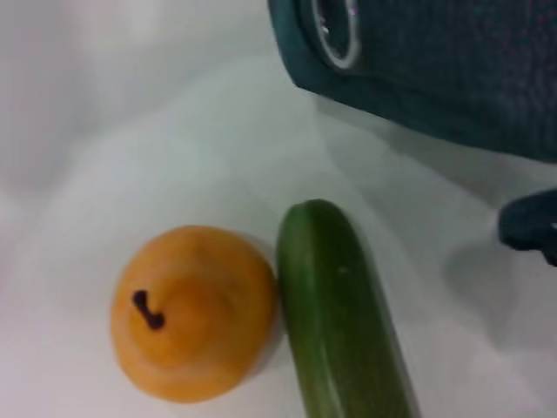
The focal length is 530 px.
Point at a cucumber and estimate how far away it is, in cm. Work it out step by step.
Location: (341, 335)
Edge pixels: (287, 327), (383, 303)
Size in pixels = √((383 − 287)² + (327 − 303)²) = 99 px
True size ≈ 4.4 cm
Distance from the camera = focal length × true size / size in pixels = 530 × 4.4 / 99 = 23.6 cm
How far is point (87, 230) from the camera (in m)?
0.27
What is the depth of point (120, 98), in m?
0.29
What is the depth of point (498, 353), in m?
0.25
